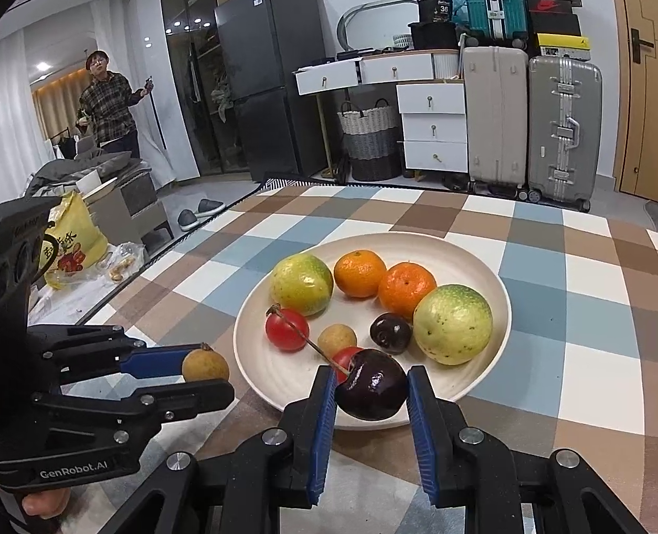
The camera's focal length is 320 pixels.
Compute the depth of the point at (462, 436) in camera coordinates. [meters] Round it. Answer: The camera is 0.07 meters from the point at (462, 436).
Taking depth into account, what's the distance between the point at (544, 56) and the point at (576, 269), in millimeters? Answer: Estimated: 1700 millimeters.
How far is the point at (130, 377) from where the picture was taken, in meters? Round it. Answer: 0.26 meters or so.
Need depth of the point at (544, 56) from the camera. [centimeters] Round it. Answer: The camera is 116 centimeters from the point at (544, 56).
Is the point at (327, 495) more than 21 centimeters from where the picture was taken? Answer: no
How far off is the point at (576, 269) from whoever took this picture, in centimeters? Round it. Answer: I'd say 26 centimeters.
